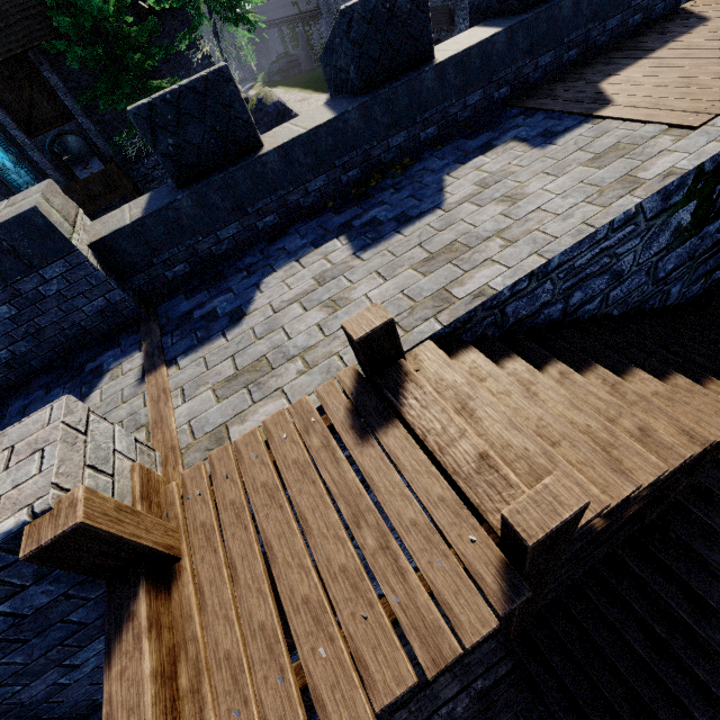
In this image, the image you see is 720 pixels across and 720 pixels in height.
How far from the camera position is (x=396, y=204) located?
5117 mm

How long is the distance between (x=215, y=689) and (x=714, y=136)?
262 inches

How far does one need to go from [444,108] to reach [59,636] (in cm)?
765

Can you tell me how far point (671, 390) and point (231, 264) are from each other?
18.0 ft

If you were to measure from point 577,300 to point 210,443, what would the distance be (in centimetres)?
426

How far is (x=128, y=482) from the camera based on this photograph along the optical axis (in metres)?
2.68

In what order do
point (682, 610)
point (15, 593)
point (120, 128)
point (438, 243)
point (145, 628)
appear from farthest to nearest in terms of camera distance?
point (120, 128) > point (682, 610) > point (438, 243) > point (15, 593) > point (145, 628)

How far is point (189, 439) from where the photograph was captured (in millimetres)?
3381

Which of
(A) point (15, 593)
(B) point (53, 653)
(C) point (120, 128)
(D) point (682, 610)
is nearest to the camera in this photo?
(A) point (15, 593)

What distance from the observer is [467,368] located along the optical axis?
3203 mm

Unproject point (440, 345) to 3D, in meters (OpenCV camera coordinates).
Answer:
(0.78, -0.14, 3.47)

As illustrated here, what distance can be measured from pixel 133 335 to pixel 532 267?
197 inches

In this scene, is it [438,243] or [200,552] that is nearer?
[200,552]

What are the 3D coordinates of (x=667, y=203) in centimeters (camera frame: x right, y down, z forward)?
(333, -170, 390)

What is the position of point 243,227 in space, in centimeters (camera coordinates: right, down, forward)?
(-174, -197, 538)

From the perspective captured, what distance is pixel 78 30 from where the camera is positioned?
14.6m

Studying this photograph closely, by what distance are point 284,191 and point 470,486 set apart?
4.89 metres

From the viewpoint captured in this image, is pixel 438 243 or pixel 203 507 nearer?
pixel 203 507

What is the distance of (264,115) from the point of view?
2036 cm

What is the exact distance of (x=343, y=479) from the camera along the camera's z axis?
248 cm

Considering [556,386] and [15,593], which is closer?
[15,593]

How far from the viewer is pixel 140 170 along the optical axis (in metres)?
21.0

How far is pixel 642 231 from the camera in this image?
157 inches
